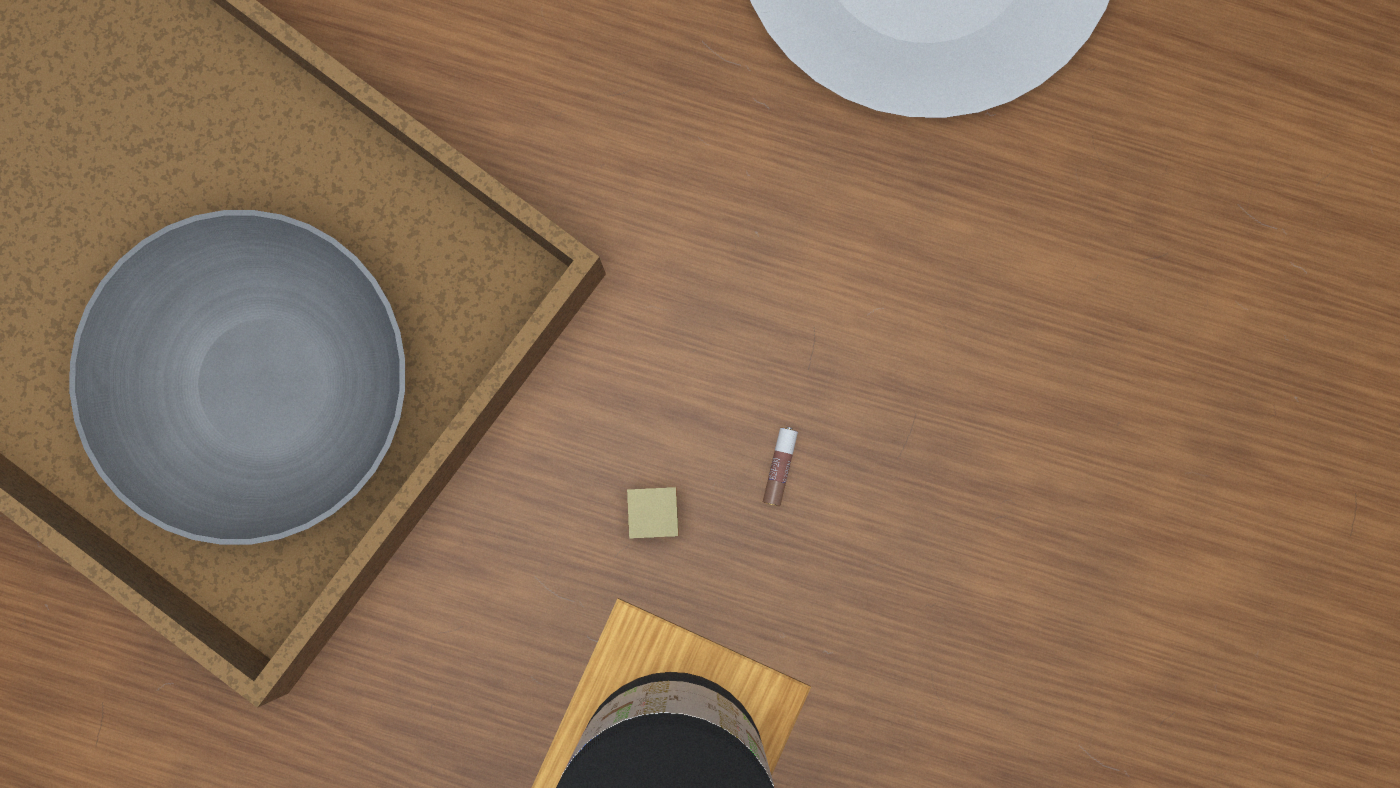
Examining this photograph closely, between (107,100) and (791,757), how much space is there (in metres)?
0.55

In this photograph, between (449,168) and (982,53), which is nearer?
(449,168)

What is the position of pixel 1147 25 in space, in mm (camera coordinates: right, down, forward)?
(260, -214, 1080)

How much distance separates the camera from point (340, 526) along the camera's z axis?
1059mm

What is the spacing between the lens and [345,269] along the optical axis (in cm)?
102.3

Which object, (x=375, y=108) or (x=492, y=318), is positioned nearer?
(x=375, y=108)

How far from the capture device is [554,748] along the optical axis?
752mm

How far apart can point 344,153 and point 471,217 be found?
0.08m

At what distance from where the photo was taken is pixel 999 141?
1076 millimetres

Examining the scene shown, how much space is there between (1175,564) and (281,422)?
1.696 feet

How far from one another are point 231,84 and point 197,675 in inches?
13.39

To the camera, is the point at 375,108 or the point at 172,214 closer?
the point at 375,108

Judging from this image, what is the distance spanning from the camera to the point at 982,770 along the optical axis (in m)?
1.05

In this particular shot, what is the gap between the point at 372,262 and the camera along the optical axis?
106.8cm

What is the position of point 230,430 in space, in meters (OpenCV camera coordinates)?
(-0.268, 0.021, 1.058)

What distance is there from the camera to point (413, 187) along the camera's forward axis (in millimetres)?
1071

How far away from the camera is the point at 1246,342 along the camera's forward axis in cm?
106.9

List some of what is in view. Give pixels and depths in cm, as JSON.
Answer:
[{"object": "cube", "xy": [652, 512], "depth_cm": 103.5}, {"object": "bowl", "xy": [237, 377], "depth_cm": 106.0}]
